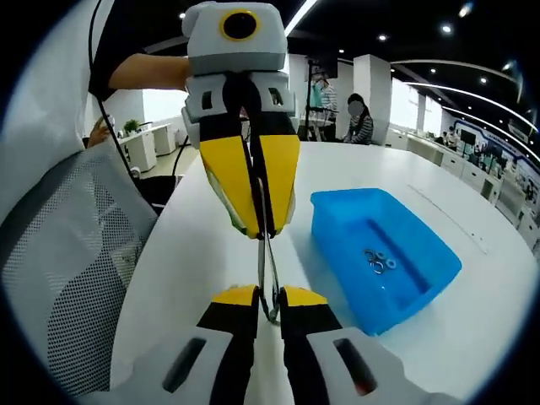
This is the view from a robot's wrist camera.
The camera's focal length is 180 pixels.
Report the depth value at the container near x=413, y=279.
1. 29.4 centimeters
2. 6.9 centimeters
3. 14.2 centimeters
3
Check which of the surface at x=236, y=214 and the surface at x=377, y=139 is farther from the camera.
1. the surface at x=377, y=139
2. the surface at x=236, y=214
1
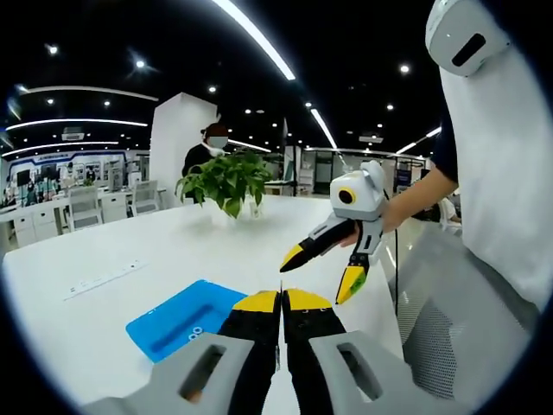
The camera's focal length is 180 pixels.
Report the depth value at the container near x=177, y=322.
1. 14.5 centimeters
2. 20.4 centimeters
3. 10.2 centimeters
2
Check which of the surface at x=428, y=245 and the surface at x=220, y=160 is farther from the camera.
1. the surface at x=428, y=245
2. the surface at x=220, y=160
1
